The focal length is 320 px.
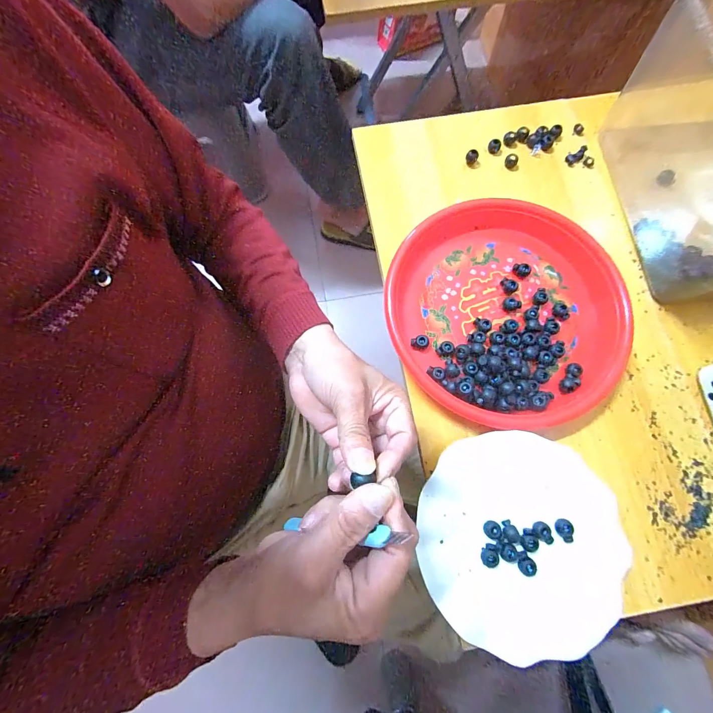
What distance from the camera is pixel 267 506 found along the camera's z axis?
0.341 m

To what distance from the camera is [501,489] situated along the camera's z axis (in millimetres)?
316

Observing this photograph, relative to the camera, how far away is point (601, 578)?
0.283 metres

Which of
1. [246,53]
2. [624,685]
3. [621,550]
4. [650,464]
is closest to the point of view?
[621,550]

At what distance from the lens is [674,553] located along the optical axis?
0.304 metres

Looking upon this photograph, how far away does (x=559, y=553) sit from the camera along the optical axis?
11.74 inches

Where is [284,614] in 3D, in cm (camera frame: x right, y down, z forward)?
(-4.1, 14.5, 18.0)

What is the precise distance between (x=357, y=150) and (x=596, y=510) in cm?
49.9

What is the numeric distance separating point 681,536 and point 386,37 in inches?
58.88

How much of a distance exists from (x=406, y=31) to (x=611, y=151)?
1042 millimetres

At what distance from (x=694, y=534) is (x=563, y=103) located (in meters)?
0.530

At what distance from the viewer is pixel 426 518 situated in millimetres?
297

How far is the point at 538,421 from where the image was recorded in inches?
12.19

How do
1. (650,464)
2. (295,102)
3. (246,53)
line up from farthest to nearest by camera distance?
(295,102)
(246,53)
(650,464)

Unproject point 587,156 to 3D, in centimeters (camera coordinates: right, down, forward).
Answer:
(29.7, -25.7, 41.1)

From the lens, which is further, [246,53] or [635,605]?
[246,53]

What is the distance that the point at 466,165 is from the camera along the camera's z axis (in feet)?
1.373

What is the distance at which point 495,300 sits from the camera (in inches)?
14.34

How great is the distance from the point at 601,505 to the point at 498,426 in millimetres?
113

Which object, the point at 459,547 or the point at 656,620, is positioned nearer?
the point at 459,547

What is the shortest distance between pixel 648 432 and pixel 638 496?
0.219 ft

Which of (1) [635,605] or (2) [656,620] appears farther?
(2) [656,620]

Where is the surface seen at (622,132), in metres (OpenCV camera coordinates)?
(0.346, -0.290, 0.416)
